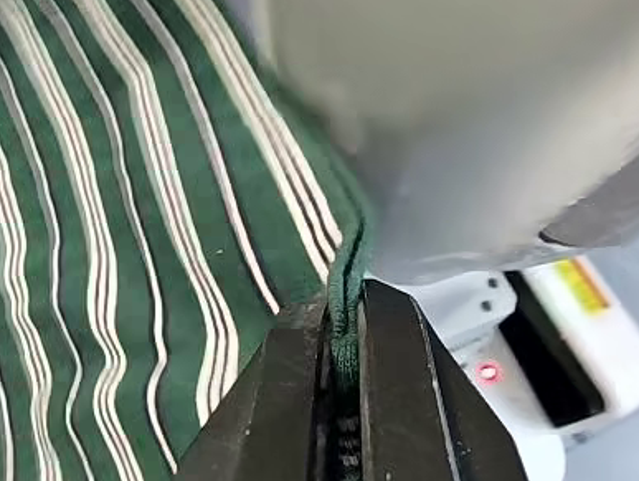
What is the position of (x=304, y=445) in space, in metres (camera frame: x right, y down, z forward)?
(-0.002, 0.024, 0.058)

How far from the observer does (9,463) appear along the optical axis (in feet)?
0.529

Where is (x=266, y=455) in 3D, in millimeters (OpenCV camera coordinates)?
(-6, 25, 56)

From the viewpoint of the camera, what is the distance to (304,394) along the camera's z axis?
6.4 cm

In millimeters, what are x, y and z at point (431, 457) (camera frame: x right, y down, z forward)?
(13, 25, 55)

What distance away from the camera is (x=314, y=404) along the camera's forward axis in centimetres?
6.3

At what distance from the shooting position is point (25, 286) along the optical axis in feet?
0.586

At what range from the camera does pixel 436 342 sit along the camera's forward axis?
0.234 feet

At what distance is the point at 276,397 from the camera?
64mm

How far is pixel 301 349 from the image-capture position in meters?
0.072

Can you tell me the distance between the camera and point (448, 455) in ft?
0.181

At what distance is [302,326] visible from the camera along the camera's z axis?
0.077 meters
